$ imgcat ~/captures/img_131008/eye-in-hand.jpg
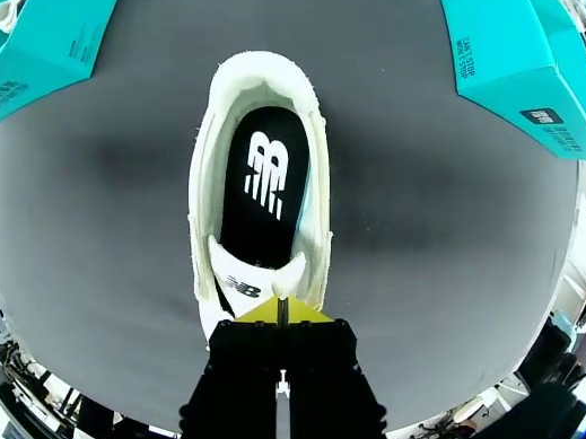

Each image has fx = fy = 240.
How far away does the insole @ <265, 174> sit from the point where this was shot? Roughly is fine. about 16 centimeters
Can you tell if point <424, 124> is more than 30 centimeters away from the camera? no
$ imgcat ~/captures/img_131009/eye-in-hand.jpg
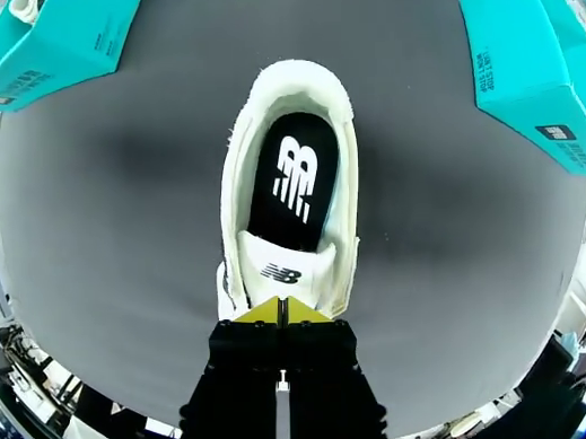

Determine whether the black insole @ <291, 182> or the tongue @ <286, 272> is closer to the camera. the tongue
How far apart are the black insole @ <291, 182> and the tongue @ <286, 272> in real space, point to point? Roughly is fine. about 7 centimeters
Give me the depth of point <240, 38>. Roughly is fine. about 18 centimeters
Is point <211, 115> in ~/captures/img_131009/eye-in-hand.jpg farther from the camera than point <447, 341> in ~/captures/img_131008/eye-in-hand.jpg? no
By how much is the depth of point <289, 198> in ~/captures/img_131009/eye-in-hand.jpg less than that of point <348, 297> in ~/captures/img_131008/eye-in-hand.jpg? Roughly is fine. 7 centimeters
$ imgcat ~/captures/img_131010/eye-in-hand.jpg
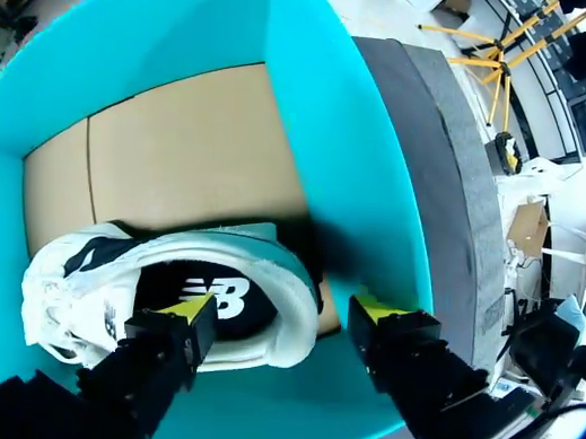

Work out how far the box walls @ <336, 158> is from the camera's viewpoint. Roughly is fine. about 12 centimeters
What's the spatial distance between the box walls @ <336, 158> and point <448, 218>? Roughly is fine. about 21 centimeters
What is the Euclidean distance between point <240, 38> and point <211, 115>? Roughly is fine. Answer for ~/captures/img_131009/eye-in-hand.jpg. about 8 centimeters
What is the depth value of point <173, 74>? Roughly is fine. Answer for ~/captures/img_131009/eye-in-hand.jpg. about 18 centimeters
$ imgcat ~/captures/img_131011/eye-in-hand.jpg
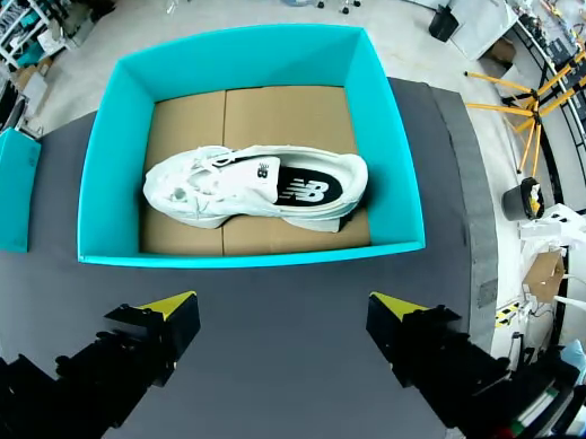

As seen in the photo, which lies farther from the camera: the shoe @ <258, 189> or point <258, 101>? point <258, 101>
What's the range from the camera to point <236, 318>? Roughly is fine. about 32 centimeters
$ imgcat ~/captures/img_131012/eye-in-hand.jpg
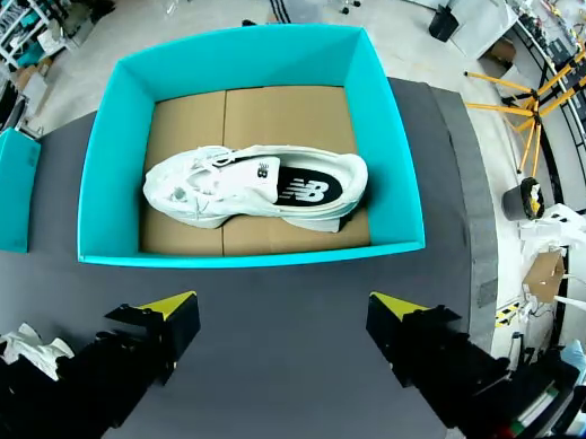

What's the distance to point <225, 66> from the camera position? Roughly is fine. about 30 centimeters
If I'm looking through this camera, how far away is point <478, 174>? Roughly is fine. about 37 centimeters
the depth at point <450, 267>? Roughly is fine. about 34 centimeters
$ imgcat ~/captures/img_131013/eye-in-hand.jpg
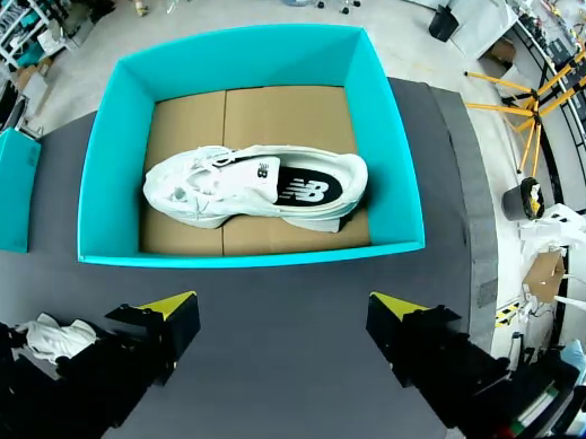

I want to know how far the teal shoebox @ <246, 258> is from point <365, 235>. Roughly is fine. about 20 centimeters
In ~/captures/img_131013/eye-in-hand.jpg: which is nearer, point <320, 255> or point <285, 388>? point <320, 255>
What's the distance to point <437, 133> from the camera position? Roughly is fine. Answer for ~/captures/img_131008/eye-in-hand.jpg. about 21 centimeters
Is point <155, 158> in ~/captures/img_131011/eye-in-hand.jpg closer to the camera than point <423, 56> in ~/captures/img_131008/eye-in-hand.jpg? no
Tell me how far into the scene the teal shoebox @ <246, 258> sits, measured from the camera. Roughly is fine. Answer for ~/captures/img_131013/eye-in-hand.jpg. about 19 centimeters
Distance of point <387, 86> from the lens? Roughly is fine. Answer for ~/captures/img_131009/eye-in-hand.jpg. about 19 centimeters
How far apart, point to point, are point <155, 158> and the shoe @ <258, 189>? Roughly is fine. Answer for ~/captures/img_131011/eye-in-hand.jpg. about 23 centimeters
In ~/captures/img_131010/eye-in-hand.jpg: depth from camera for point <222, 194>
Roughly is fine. about 20 centimeters
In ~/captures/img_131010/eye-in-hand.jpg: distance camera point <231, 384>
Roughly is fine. about 15 centimeters
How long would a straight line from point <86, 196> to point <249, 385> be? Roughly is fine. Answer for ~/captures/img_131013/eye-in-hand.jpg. about 35 centimeters
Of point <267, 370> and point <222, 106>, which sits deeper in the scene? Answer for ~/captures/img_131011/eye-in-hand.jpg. point <222, 106>
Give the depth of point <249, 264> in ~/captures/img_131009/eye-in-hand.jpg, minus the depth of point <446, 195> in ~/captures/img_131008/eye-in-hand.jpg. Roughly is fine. -10 centimeters
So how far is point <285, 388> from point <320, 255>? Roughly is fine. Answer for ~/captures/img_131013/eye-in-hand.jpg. about 26 centimeters
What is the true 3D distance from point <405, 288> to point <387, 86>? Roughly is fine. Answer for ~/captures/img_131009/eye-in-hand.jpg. about 21 centimeters
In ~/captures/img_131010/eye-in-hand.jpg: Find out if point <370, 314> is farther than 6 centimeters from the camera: yes
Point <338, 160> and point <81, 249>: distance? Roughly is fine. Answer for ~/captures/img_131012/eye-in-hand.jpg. about 31 centimeters
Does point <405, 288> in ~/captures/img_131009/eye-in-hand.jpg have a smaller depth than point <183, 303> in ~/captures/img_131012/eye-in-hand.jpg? no
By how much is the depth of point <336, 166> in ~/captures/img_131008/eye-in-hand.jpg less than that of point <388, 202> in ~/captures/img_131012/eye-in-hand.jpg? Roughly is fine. 6 centimeters
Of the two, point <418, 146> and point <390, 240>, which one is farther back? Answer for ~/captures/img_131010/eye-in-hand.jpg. point <418, 146>
